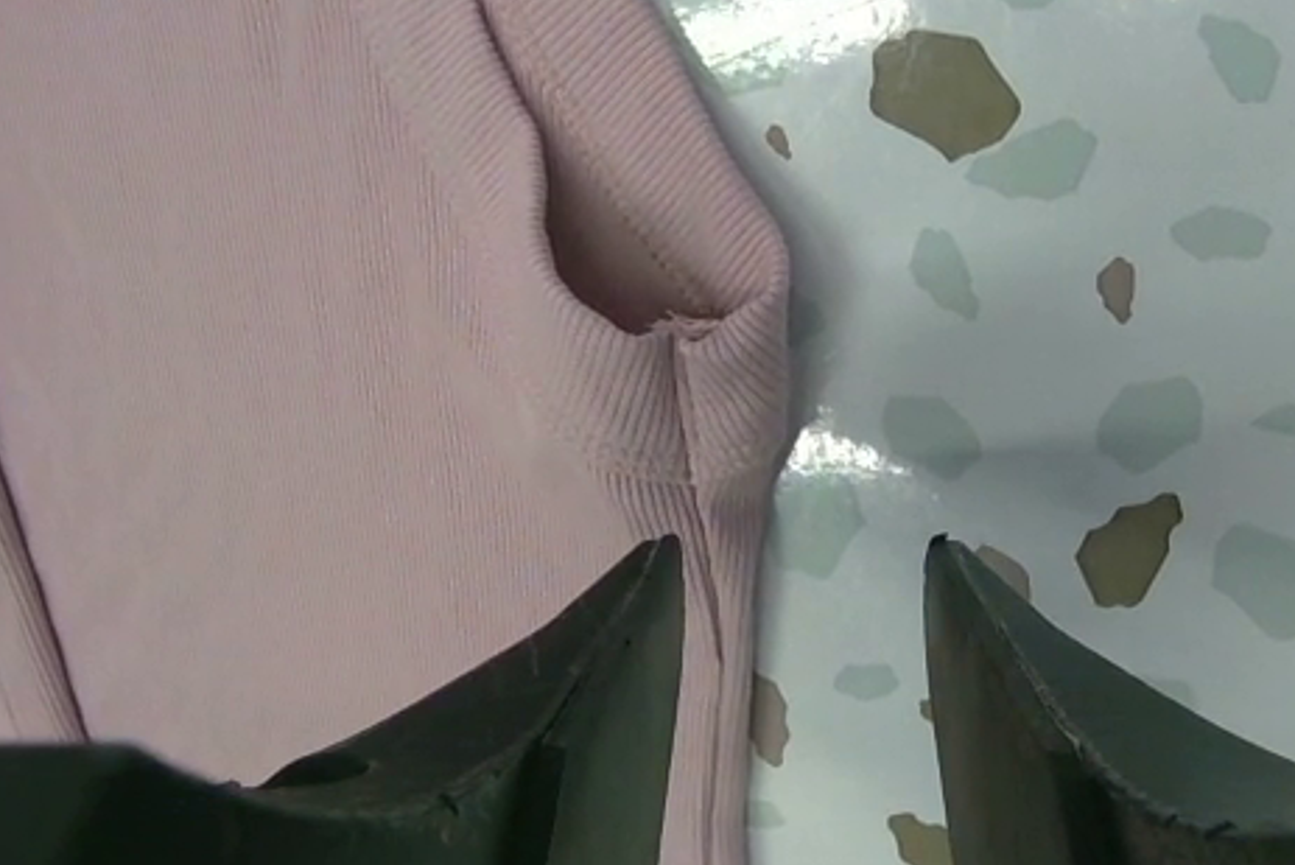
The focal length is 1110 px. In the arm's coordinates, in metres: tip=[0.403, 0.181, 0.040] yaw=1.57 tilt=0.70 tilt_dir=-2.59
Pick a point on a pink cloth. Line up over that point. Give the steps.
Pink cloth: pixel (345, 275)
Where the gripper would land: (872, 500)
Gap right in the image ≈ -0.102 m
Gap up in the image ≈ 0.030 m
Image right, in the arm's axes = (cos(yaw), sin(yaw)) = (cos(1.57), sin(1.57)) = (0.001, 1.000)
Image up, in the arm's axes = (-sin(yaw), cos(yaw)) = (-1.000, 0.001)
Move = gap right × image right + gap up × image up = -0.102 × (0.001, 1.000) + 0.030 × (-1.000, 0.001) = (-0.030, -0.102) m
Target = tip + move = (0.403, 0.181) + (-0.030, -0.102) = (0.373, 0.079) m
Distance to move = √((-0.030)² + (-0.102)²) = 0.106 m
Lined up before moving (within 0.02 m)? 0.106 ≥ 0.02, so no
